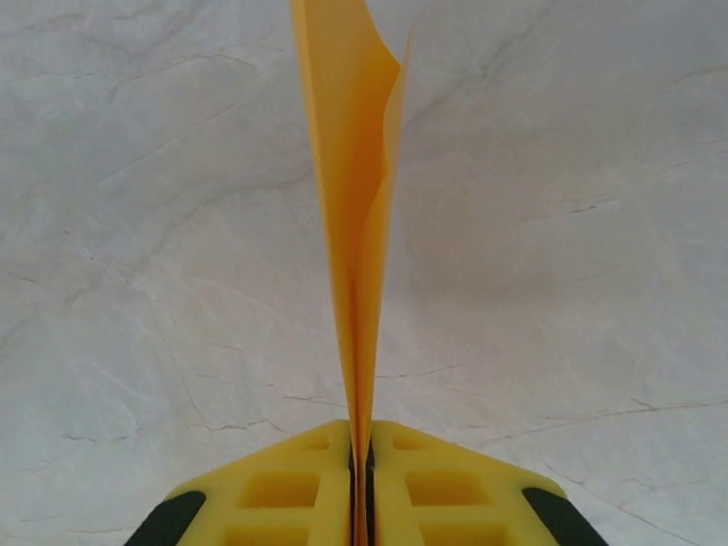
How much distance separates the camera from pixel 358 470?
72 mm

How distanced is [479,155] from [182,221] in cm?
15.9

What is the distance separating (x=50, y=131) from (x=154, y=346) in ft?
0.528

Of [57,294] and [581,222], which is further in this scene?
[57,294]

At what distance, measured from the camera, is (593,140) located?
17.8 cm

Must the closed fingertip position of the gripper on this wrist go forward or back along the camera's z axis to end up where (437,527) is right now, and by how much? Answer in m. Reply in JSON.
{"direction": "back", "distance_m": 0.036}

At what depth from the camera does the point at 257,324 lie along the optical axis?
0.737 ft

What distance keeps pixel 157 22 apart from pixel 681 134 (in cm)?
27.4

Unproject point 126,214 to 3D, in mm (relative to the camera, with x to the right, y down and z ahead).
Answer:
(-134, -35, 258)

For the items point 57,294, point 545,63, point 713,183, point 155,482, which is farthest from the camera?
point 57,294

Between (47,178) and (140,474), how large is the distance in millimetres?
193

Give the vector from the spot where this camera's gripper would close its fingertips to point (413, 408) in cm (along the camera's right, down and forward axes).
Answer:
(2.4, 2.4, 10.4)

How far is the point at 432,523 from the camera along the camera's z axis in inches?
2.21

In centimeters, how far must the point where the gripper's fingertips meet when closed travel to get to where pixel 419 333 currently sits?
10.8

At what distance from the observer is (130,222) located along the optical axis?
0.257m

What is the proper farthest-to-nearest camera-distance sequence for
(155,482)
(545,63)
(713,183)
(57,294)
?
(57,294)
(155,482)
(545,63)
(713,183)

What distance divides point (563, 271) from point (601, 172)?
42mm

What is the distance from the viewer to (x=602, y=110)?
177 mm

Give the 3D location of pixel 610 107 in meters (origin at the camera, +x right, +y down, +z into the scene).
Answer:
(0.101, -0.067, 0.176)

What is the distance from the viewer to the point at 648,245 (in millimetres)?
169

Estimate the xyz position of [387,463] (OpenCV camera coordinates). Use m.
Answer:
(0.005, 0.030, 0.070)

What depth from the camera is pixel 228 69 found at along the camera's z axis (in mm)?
240

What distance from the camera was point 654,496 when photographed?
164 mm

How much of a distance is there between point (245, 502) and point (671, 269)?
0.173 metres

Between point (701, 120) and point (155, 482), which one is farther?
point (155, 482)

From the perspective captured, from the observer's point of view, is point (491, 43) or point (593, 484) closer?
point (593, 484)

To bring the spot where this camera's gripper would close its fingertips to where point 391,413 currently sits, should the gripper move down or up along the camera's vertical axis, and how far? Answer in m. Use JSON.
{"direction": "down", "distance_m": 0.027}
